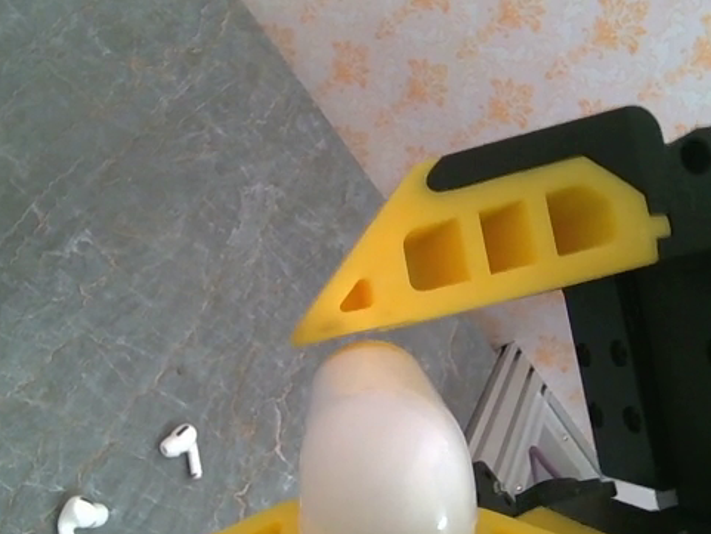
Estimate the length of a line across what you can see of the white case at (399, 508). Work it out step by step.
Actual size ≈ 2.0 cm
Opposite edges: (299, 508), (476, 508)
Apparent size = 476 - 299 = 177 px
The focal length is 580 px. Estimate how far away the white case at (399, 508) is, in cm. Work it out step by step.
Distance = focal length × actual size / apparent size = 580 × 2.0 / 177 = 6.6 cm
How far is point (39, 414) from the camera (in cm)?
31.0
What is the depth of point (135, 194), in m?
0.413
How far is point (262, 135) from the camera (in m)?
0.546
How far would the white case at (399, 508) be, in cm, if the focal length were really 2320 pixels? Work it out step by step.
Distance = focal length × actual size / apparent size = 2320 × 2.0 / 177 = 26.2 cm
